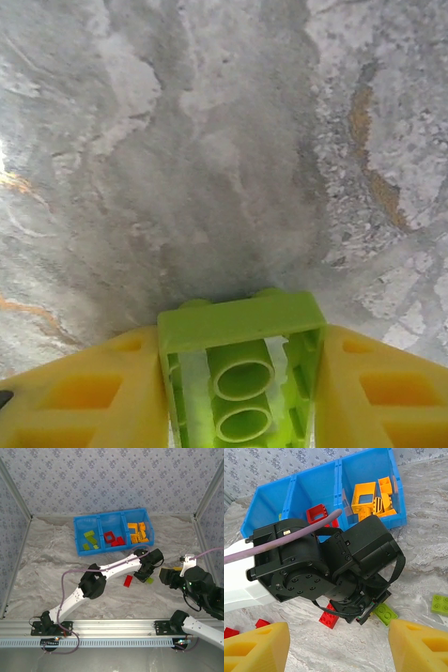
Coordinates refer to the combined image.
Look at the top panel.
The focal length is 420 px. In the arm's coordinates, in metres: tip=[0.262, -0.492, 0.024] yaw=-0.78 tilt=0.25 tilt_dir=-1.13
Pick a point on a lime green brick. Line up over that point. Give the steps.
Lime green brick: at (242, 347)
Where the gripper would land: (239, 350)
Error right in the image ≈ -0.001 m
Error up in the image ≈ 0.009 m
Image right, in the arm's axes = (cos(yaw), sin(yaw)) = (cos(-0.78), sin(-0.78)) = (0.711, -0.703)
Image up, in the arm's axes = (-sin(yaw), cos(yaw)) = (0.703, 0.711)
Move = error right × image right + error up × image up = -0.001 × (0.711, -0.703) + 0.009 × (0.703, 0.711) = (0.006, 0.007) m
Goal = tip + move = (0.262, -0.492) + (0.006, 0.007) = (0.268, -0.485) m
Length of the move = √(0.006² + 0.007²) = 0.009 m
Lined up to begin with (within 0.02 m)? 0.009 < 0.02, so yes
